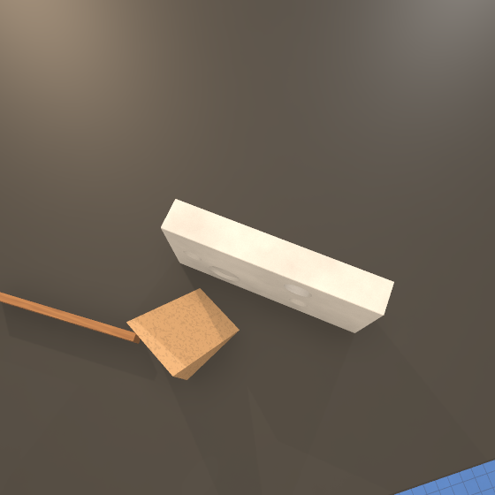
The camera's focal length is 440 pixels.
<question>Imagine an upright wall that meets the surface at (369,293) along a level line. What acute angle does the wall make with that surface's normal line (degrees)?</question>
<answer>~0°.</answer>
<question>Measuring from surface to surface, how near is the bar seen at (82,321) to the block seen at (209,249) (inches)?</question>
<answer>~3.4 in.</answer>
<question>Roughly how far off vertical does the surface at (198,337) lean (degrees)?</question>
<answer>~41°.</answer>
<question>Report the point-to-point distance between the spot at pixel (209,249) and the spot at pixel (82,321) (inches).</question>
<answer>~6.2 in.</answer>
